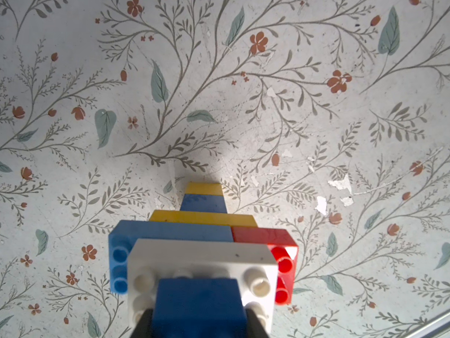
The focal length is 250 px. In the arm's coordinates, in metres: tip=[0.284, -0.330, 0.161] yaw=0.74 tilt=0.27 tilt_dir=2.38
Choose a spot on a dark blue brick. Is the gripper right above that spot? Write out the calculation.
Dark blue brick: at (199, 323)
Going straight down, the gripper lands at: (195, 321)
Error right in the picture ~ 0.001 m
Error up in the picture ~ 0.013 m
Picture right, in the arm's axes = (cos(yaw), sin(yaw)) = (cos(0.74), sin(0.74)) = (0.738, 0.674)
Picture up, in the arm's axes = (-sin(yaw), cos(yaw)) = (-0.674, 0.738)
Move = error right * picture right + error up * picture up = 0.001 * (0.738, 0.674) + 0.013 * (-0.674, 0.738) = (-0.008, 0.010) m
Goal = tip + move = (0.284, -0.330) + (-0.008, 0.010) = (0.276, -0.320) m
Distance to move = sqrt((-0.008)**2 + 0.010**2) = 0.013 m
Lined up (within 0.02 m)? 0.013 < 0.02, so yes
